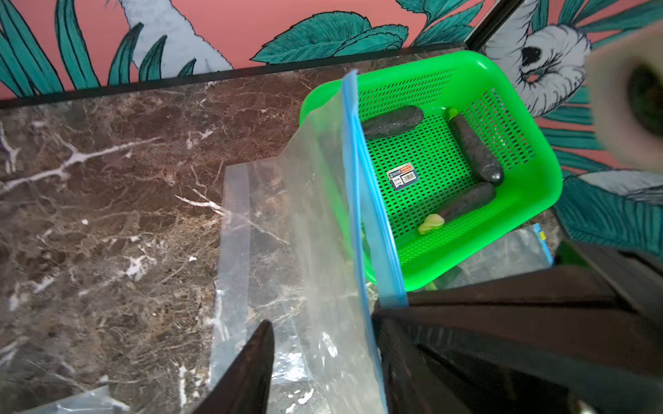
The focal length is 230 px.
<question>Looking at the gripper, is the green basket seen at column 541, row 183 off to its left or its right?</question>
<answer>Right</answer>
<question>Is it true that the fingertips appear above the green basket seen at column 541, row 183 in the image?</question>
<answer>No</answer>
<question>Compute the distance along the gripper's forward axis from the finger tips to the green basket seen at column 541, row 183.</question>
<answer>~27.8 centimetres</answer>
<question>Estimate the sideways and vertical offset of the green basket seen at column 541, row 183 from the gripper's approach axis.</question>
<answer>Right 34.4 centimetres and down 5.6 centimetres</answer>
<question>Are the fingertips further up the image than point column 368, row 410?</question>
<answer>Yes</answer>
